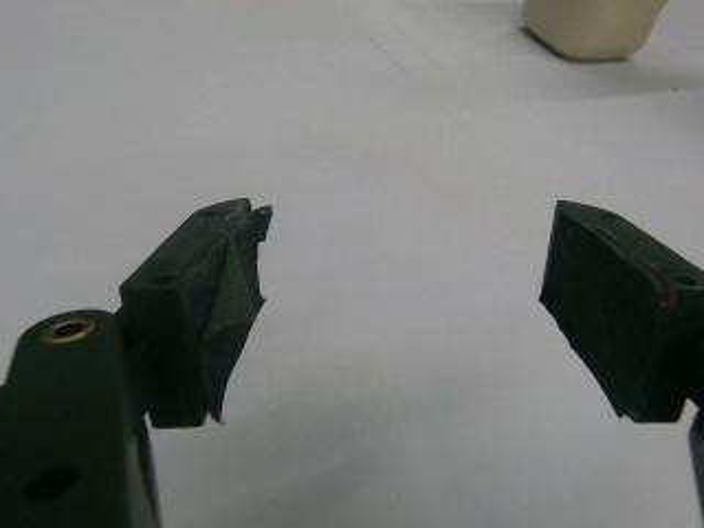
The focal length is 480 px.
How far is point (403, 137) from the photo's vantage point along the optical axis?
0.833 ft

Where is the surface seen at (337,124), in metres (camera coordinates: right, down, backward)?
(-0.007, -0.075, -0.256)

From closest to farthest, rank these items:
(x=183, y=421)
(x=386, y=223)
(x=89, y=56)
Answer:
(x=183, y=421) < (x=386, y=223) < (x=89, y=56)

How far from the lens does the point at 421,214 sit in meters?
0.211

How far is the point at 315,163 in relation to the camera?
0.755ft

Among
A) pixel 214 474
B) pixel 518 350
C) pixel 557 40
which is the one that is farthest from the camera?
pixel 557 40

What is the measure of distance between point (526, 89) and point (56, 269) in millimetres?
288

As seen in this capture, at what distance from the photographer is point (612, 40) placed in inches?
13.46

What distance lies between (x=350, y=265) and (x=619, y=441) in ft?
0.357

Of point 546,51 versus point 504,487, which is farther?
point 546,51

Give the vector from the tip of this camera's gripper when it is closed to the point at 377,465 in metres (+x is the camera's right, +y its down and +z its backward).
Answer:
(-0.004, 0.061, -0.026)

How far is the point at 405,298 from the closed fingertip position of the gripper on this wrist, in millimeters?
73

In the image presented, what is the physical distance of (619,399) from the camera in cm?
8.4

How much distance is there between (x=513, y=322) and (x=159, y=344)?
0.133 metres

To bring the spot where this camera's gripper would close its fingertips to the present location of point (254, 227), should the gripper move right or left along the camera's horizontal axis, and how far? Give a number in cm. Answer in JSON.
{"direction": "left", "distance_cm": 3.2}

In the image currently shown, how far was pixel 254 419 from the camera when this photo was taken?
0.140 metres

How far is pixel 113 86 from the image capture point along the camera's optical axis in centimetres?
25.9

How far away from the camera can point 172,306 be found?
74mm

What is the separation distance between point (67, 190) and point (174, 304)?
15.8 cm

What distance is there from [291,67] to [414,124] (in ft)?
0.297

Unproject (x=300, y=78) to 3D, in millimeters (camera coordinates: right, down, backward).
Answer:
(-31, -111, -288)

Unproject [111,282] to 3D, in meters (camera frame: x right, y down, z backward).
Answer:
(-0.083, 0.006, -0.170)

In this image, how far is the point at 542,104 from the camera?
30.1cm

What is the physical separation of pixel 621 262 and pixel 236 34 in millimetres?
312

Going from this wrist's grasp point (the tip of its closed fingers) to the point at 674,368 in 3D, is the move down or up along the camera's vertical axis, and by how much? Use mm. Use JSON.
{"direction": "down", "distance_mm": 22}

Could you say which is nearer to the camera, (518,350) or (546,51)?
(518,350)

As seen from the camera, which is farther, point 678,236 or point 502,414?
point 678,236
